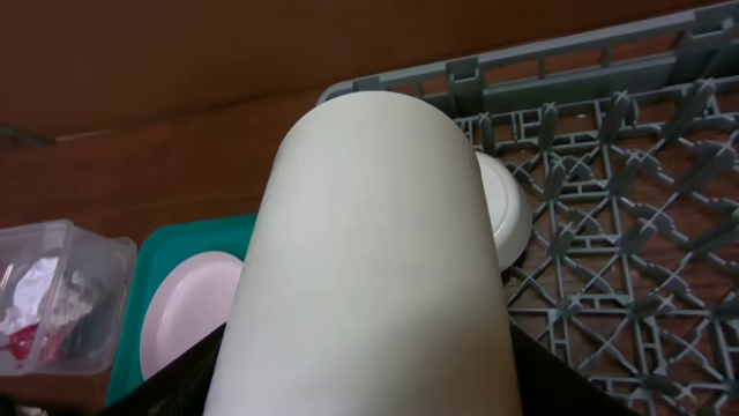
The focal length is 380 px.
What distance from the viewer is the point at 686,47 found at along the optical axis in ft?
0.993

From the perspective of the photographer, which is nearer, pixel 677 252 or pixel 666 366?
pixel 666 366

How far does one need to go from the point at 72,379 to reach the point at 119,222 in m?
0.231

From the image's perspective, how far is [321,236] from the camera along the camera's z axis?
73 millimetres

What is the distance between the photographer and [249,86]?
21.80 inches

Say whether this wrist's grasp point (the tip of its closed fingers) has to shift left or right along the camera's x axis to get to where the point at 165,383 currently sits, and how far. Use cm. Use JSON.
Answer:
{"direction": "left", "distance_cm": 3.4}

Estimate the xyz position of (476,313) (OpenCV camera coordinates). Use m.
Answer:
(0.020, 0.020, 0.069)

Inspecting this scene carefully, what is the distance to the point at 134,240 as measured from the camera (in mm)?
570

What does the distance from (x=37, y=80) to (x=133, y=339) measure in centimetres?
42.7

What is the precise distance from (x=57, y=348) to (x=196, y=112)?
15.21 inches

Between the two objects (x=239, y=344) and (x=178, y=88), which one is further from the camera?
(x=178, y=88)

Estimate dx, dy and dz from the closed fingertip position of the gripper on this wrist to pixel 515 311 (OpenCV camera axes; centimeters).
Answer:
(13.4, 5.9, 24.0)

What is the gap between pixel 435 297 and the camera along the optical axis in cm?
6.6

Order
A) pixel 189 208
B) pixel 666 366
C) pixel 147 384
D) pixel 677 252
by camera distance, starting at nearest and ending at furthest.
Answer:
pixel 147 384
pixel 666 366
pixel 677 252
pixel 189 208

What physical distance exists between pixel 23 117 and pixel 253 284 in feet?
2.921

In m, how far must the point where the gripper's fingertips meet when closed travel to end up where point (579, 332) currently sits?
0.292

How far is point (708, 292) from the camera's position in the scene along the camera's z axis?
29.9 cm

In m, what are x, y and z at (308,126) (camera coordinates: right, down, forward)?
(-0.014, -0.020, 0.094)

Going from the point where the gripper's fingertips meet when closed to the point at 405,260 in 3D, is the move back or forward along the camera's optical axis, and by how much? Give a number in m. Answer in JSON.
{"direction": "back", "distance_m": 0.026}

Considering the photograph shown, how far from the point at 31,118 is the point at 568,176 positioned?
2.877 feet

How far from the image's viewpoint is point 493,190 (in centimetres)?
29.7

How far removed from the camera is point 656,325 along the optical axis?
29.5 centimetres

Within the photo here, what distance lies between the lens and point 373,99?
0.090m

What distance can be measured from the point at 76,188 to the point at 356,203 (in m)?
0.796

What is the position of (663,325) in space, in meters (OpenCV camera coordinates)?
(0.236, 0.095, 0.295)

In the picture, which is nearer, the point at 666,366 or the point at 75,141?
the point at 666,366

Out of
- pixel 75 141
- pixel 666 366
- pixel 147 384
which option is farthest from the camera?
pixel 75 141
